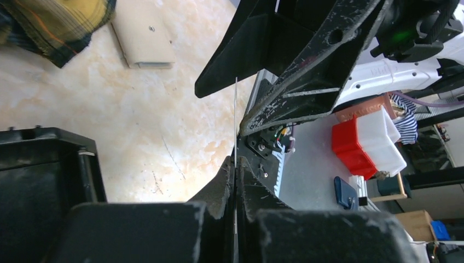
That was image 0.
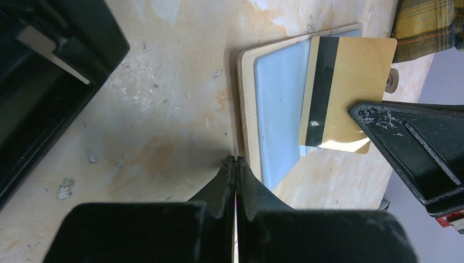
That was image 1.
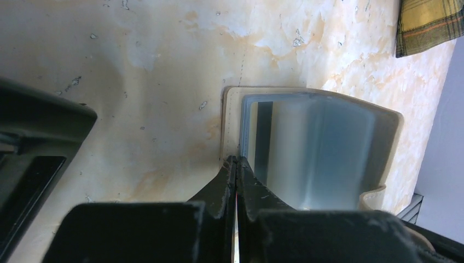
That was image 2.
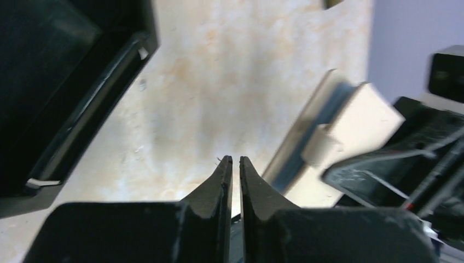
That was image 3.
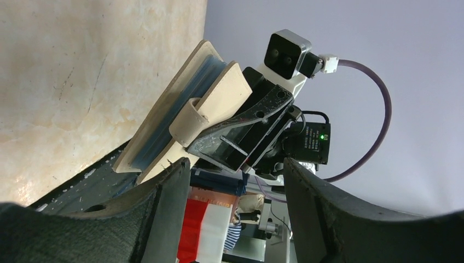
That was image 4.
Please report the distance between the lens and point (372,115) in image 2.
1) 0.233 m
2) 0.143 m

2)

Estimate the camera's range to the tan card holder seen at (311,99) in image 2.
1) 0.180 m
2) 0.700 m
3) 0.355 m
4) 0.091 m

1)

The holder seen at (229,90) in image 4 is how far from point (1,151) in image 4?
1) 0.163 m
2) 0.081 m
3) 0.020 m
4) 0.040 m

1)

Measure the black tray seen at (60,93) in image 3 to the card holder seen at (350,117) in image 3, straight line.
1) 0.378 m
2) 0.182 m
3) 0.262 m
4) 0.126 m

2)

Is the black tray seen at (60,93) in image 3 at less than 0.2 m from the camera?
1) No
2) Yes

2)

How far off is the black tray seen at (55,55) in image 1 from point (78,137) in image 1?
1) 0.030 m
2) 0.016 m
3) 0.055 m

3)

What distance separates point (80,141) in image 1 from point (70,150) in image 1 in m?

0.004 m

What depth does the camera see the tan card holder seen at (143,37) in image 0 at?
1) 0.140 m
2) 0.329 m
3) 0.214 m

2)

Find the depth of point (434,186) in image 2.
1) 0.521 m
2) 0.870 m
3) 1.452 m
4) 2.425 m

1)

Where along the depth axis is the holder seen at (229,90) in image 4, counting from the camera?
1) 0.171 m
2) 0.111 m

1)

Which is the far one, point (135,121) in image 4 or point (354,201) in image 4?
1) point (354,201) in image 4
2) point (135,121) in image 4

2)

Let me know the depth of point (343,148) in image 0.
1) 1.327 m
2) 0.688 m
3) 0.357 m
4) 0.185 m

2)

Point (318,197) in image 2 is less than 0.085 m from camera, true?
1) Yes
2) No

2)

